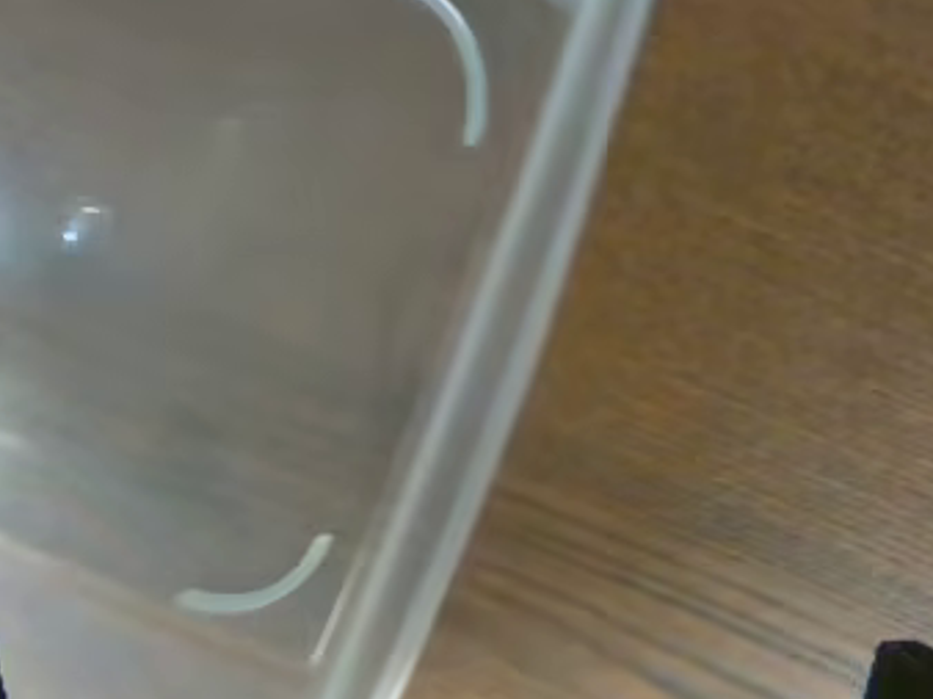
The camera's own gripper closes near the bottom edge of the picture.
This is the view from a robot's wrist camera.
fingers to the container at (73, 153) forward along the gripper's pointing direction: 129 mm
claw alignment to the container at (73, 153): 79 mm left; 29 mm up
